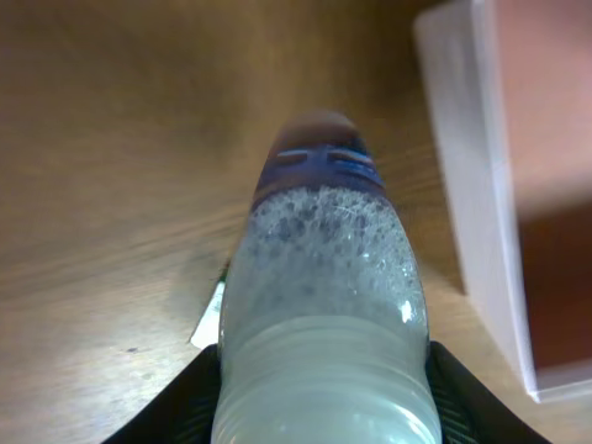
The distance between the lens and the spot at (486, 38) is 13.4 cm.
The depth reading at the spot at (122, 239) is 27.6 cm.
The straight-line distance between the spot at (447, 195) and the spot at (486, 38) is 12.9 cm.
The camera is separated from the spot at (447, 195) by 25.0 cm.
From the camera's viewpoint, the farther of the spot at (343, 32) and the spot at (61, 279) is the spot at (61, 279).
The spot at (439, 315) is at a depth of 28.5 cm.
